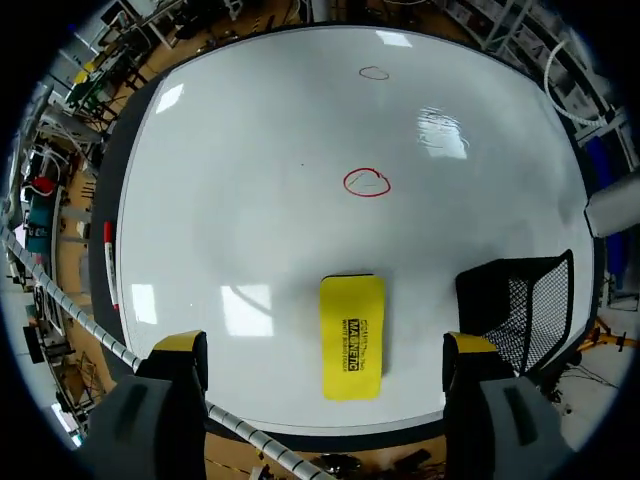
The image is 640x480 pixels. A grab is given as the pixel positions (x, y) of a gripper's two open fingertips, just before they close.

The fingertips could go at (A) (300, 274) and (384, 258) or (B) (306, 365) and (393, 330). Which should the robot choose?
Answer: B

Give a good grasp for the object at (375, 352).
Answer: [[310, 337], [390, 335]]

